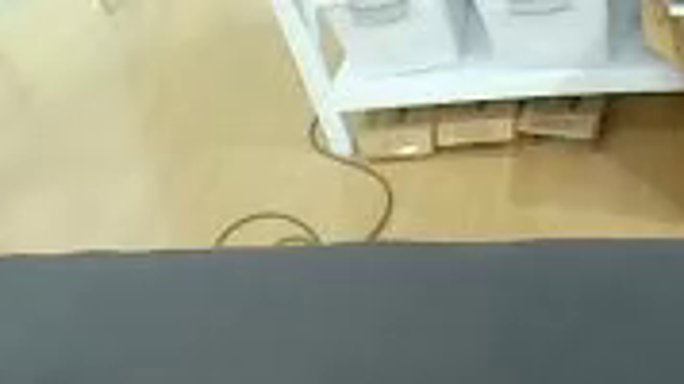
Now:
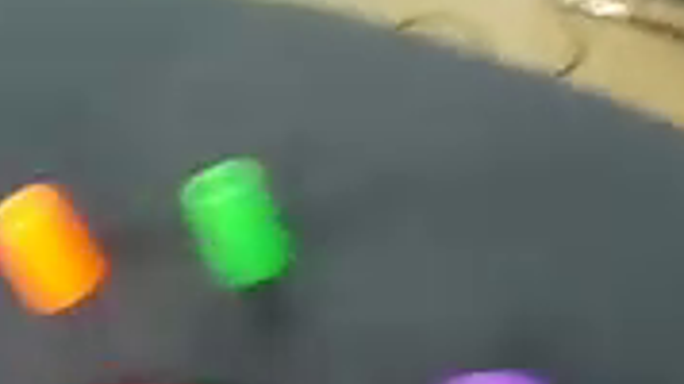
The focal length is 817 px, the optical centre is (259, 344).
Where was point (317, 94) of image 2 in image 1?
out of view
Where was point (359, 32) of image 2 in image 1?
[31, 269]
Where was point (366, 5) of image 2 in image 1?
[191, 225]
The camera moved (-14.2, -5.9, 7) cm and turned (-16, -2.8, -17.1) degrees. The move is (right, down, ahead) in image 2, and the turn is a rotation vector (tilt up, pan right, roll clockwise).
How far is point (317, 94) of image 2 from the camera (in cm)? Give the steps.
In image 1: out of view, so can't triangulate
Depth ≈ 41.3 cm
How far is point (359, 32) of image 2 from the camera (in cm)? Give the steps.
In image 1: (31, 269)
Lens distortion: too large to triangulate
Depth ≈ 43.3 cm
